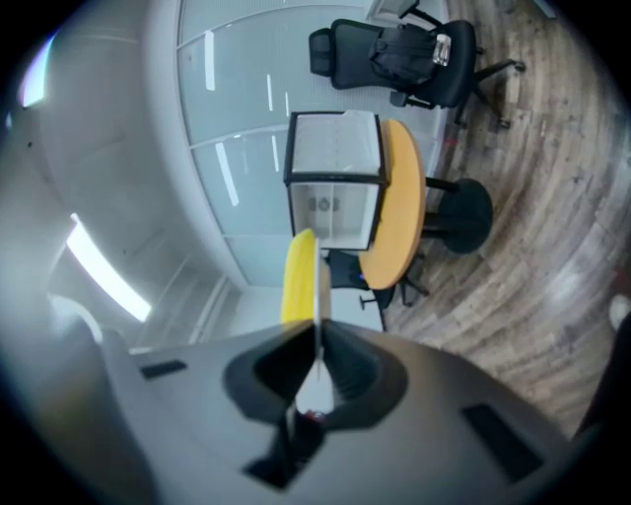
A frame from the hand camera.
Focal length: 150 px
In this image, the depth of the corn near (297,278) is roughly 0.5 ft.
The distance from the camera to the spot at pixel (414,155) is 1.3 ft.
Seen from the camera, the spot at pixel (406,332) lies at a depth of 4.7 ft.
The spot at pixel (256,309) lies at a distance from the corn near (297,278) of about 8.3 ft.
Along the camera's viewing axis, the spot at pixel (221,318) is 7.0 ft out.
The segment joining the spot at pixel (196,172) and the spot at pixel (221,318) has a length of 7.3 ft.
